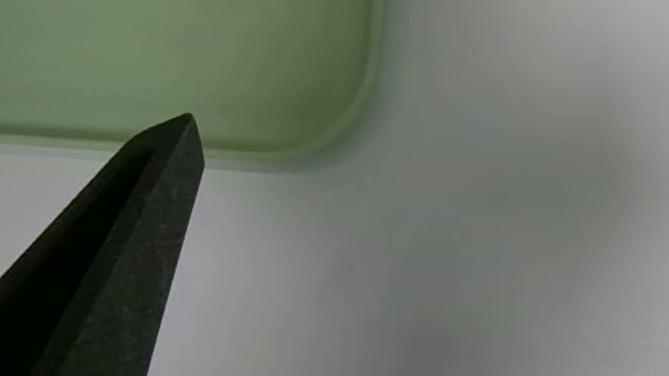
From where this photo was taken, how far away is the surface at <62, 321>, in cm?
around 8.8 cm
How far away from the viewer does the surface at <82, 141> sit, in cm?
around 30.1 cm
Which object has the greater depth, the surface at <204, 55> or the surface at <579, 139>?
the surface at <204, 55>
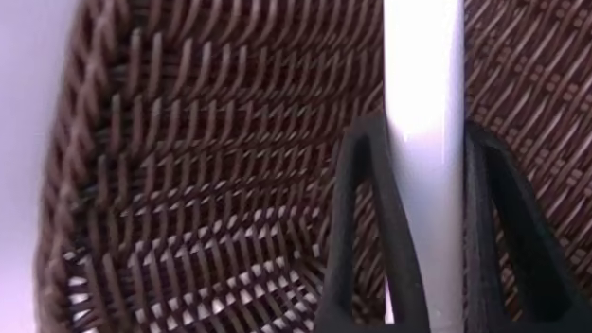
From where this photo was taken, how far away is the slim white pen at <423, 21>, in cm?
around 15.3 cm
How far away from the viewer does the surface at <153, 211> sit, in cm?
around 21.1 cm
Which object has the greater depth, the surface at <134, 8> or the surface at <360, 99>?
the surface at <360, 99>
